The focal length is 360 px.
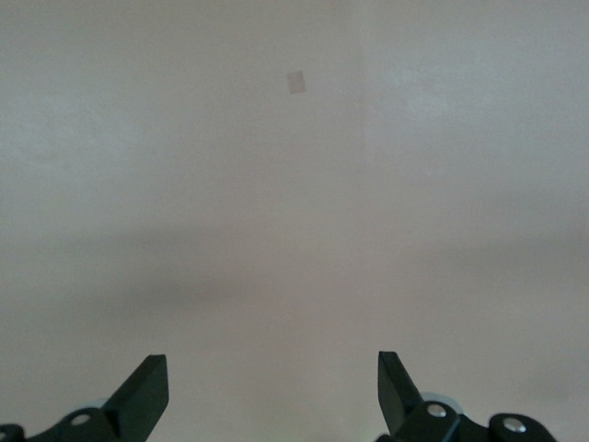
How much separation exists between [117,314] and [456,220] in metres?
0.567

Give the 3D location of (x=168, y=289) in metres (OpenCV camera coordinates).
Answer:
(-0.206, 0.104, 0.571)

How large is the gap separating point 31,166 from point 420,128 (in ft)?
1.915

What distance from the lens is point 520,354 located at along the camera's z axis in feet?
2.035

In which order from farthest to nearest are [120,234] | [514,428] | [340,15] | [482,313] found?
[482,313] → [120,234] → [340,15] → [514,428]

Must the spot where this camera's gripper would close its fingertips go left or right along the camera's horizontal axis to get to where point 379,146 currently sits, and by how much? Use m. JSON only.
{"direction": "right", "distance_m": 0.135}

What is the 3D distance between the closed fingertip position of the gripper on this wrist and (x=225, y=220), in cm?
40.8

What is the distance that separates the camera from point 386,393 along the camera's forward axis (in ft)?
0.470

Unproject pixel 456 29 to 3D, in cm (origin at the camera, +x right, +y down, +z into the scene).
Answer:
(23.0, -28.3, 51.2)

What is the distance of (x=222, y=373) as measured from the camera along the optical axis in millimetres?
605

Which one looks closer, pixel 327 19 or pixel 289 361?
pixel 327 19

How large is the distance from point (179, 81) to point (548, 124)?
56.0cm

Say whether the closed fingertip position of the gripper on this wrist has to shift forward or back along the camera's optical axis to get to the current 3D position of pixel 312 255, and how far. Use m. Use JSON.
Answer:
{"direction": "forward", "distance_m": 0.406}

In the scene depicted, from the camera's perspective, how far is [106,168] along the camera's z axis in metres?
0.531

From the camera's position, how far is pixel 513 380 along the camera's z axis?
630mm

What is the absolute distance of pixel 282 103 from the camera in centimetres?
52.3

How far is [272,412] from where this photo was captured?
624 millimetres

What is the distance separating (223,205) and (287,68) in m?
0.223

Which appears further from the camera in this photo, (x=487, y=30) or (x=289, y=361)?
(x=289, y=361)

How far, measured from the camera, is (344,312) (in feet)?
1.941

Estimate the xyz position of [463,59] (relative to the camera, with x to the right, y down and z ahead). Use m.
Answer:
(0.244, -0.244, 0.520)

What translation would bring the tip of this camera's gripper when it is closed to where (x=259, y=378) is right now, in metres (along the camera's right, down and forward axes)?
(-0.054, 0.202, 0.445)

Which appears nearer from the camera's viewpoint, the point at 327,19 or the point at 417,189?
the point at 327,19

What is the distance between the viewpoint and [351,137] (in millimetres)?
536

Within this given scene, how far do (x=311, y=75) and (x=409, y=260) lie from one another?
12.75 inches

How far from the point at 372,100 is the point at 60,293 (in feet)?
1.877

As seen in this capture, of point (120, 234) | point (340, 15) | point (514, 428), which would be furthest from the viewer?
point (120, 234)
